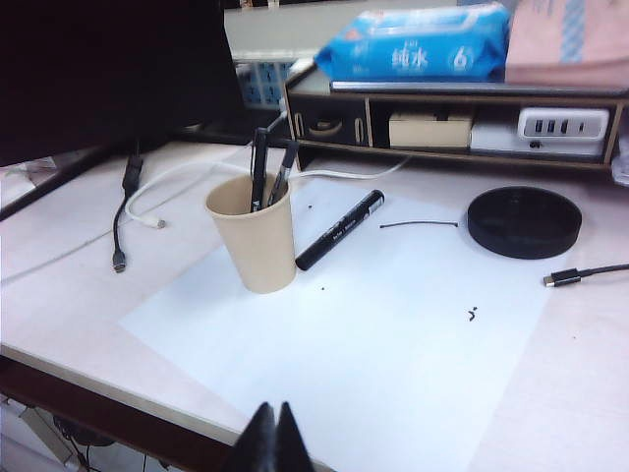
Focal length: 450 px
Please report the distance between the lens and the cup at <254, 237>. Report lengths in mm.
369
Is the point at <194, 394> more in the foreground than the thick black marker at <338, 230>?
yes
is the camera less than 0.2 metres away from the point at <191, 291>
no
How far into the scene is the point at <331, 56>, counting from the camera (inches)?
19.8
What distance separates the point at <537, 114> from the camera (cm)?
43.5
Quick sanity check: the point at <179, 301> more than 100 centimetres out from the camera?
no
